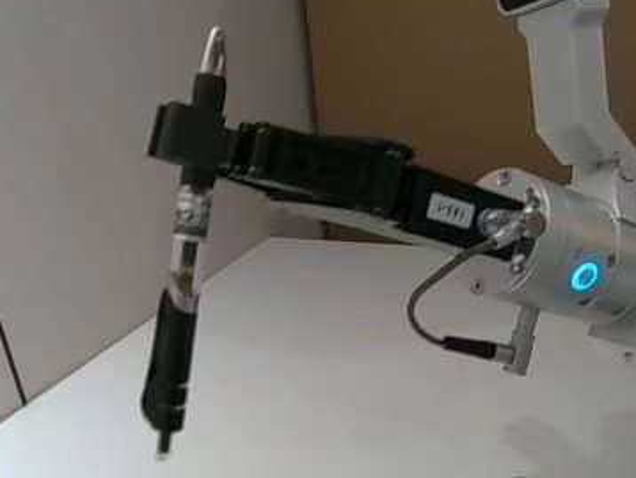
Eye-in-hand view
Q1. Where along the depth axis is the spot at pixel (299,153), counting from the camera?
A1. The depth is 9.3 inches.

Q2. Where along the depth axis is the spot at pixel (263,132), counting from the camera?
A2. The depth is 9.3 inches.

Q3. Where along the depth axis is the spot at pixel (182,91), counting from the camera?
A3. The depth is 30.3 inches.

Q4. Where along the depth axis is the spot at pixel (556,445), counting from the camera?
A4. The depth is 19.1 inches.

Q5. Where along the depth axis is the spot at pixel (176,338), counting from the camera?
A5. The depth is 9.5 inches.

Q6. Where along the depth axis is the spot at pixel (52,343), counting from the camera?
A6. The depth is 24.9 inches.

